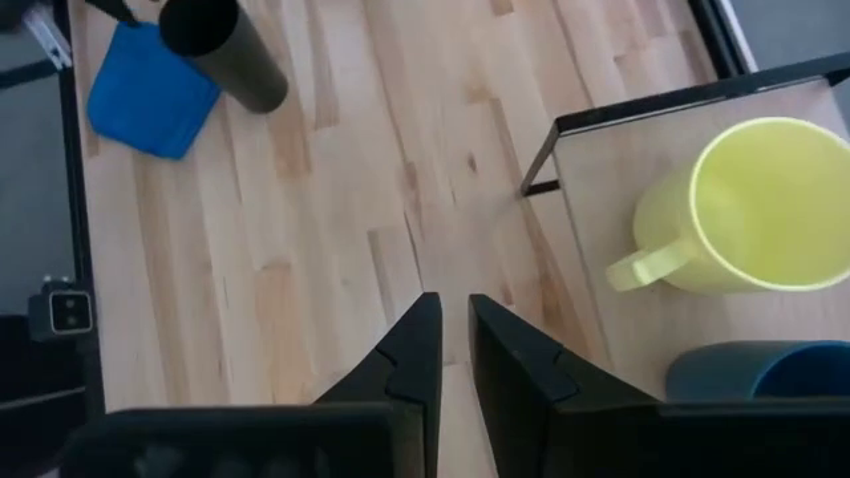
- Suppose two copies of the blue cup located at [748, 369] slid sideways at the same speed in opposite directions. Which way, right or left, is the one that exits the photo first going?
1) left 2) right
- 2)
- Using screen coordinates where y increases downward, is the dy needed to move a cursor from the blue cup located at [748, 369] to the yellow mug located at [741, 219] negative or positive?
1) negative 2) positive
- 1)
